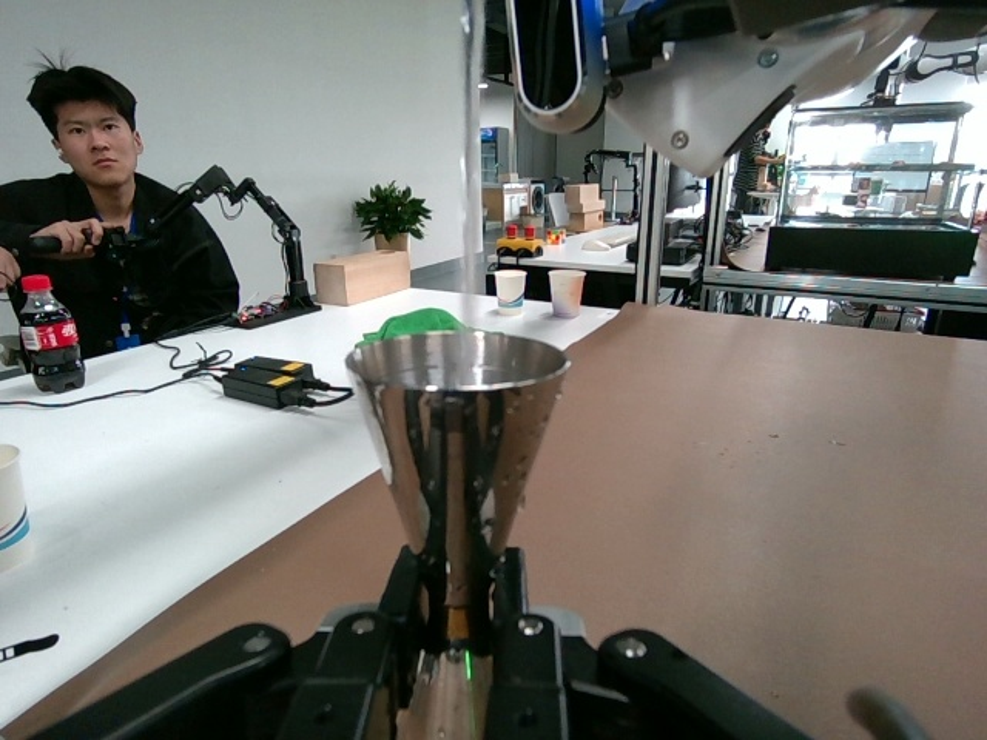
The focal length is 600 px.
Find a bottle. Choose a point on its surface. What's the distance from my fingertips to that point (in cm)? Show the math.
Where the fingertips would meet: pixel (460, 602), depth ~ 16.4 cm
Bottle: pixel (50, 338), depth ~ 80.3 cm
Ahead = object depth - fingertip depth = 80.3 - 16.4 = 63.9 cm
Right of the fingertips ~ -59.7 cm
Down from the fingertips ~ -11.4 cm
Total distance = sqrt(ahead**2 + right**2 + down**2) = sqrt(63.9**2 + (-59.7)**2 + (-11.4)**2) = 88.2 cm
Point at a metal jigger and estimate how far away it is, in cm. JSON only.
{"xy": [457, 404], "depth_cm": 10.7}
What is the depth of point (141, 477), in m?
0.60
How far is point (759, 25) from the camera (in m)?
0.21
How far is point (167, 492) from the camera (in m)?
0.56
